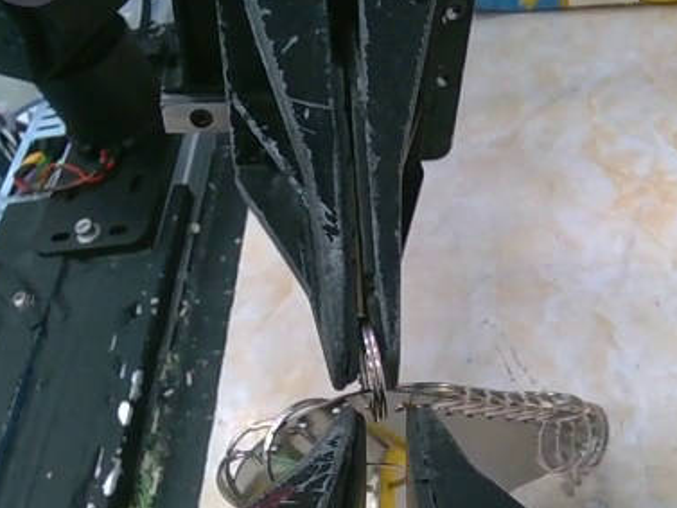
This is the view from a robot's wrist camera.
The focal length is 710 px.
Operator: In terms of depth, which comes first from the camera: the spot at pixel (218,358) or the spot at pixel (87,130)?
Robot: The spot at pixel (218,358)
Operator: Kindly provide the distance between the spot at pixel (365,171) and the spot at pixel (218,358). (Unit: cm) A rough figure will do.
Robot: 24 cm
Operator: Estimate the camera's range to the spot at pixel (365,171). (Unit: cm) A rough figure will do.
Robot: 14 cm
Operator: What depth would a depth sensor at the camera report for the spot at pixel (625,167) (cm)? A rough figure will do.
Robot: 35 cm
